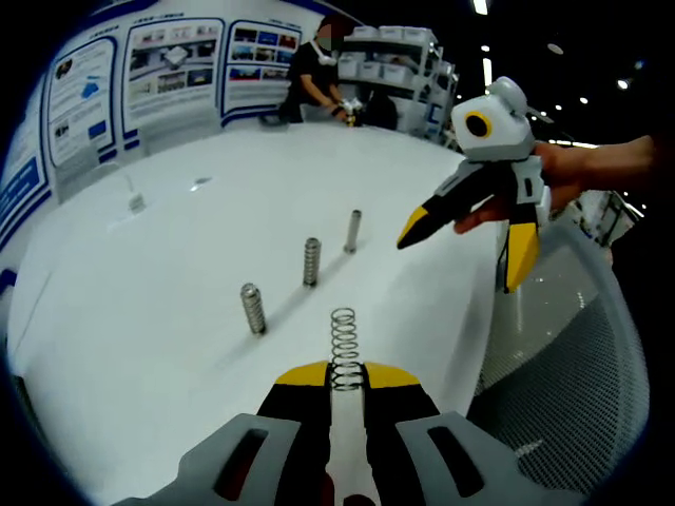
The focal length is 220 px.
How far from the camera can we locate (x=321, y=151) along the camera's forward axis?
684 mm

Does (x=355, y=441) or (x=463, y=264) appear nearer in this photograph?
(x=355, y=441)

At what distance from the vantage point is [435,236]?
1.187ft

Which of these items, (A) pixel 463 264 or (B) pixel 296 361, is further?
(A) pixel 463 264

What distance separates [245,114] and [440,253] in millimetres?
2448

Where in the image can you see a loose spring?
[345,338]

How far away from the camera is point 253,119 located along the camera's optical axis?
1.982 m

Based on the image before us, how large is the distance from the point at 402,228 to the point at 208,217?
32.3 cm

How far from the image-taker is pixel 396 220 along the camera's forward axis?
0.383 metres

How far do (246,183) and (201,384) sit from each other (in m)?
0.395

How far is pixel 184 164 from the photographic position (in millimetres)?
511

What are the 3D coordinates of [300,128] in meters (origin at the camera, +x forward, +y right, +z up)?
(1.067, -0.226, 0.712)

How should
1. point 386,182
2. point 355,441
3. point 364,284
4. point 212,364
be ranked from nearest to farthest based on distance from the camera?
point 355,441
point 212,364
point 364,284
point 386,182

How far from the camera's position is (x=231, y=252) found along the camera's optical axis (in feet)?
0.863

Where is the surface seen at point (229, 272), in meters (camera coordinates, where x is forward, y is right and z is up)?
(0.238, -0.130, -0.017)

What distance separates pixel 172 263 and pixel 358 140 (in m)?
0.946

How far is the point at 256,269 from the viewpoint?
0.248 meters

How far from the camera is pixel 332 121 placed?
1.453m
